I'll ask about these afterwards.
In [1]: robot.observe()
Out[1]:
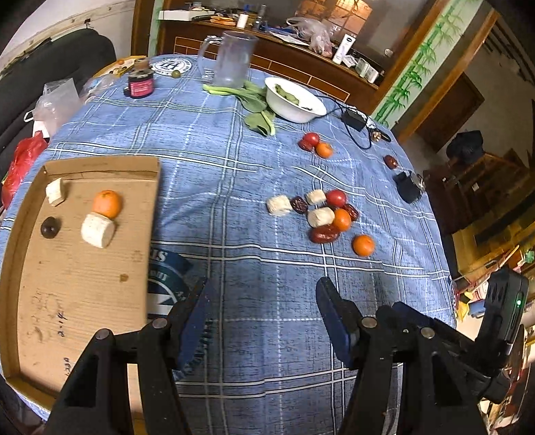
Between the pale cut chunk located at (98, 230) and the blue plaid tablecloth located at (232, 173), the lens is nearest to the pale cut chunk.
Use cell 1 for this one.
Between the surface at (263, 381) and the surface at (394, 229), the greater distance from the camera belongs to the surface at (394, 229).
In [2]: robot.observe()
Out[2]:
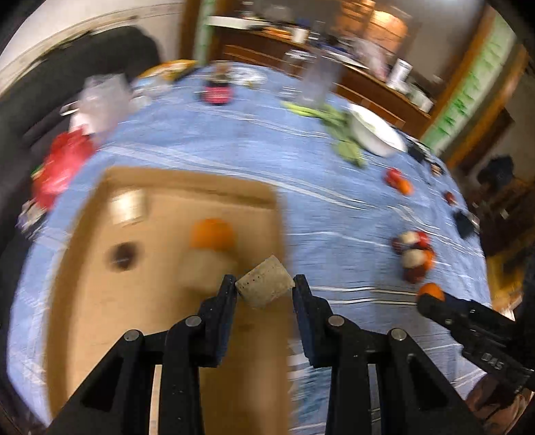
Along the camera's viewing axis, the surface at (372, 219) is 29.2 centimetres out.
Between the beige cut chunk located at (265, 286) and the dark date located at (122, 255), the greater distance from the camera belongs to the dark date.
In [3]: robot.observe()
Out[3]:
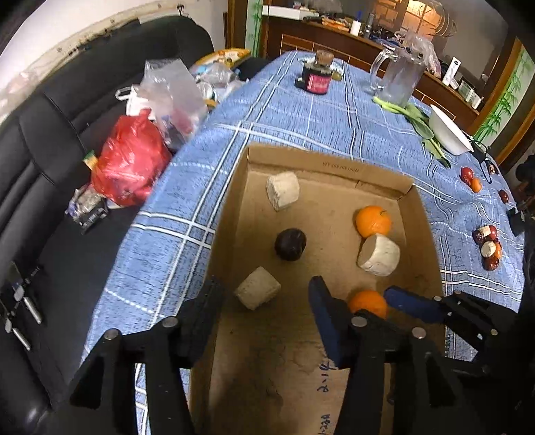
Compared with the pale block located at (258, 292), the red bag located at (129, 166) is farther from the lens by 31.4 centimetres.
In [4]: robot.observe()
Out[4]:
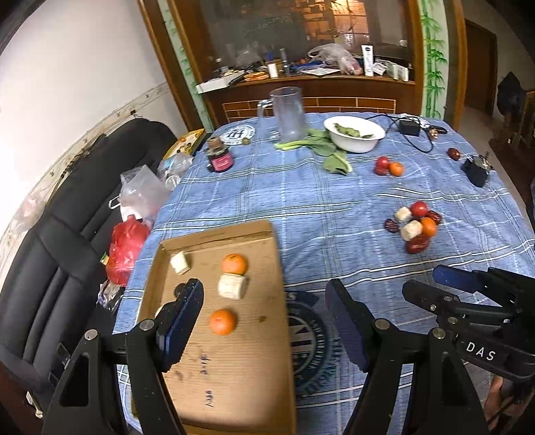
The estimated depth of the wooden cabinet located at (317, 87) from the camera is 85.8 centimetres.
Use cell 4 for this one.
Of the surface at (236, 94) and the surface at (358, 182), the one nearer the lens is the surface at (358, 182).
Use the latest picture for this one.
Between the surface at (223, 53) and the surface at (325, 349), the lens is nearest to the surface at (325, 349).
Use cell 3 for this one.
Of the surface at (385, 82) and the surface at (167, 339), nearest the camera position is the surface at (167, 339).
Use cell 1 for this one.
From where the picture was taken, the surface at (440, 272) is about 33.9 centimetres away.
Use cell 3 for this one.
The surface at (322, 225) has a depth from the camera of 20.2 centimetres.
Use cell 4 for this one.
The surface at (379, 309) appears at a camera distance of 22.7 centimetres.
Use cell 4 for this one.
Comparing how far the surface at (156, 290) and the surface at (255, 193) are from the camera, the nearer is the surface at (156, 290).
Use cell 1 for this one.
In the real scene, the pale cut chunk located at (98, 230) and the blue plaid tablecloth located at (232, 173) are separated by 19.9 centimetres, point to point.
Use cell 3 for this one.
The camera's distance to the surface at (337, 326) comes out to 7.3 centimetres.
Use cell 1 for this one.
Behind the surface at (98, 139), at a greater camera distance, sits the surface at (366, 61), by 50.2 centimetres.
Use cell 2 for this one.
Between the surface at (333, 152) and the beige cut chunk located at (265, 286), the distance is 31.0 centimetres.
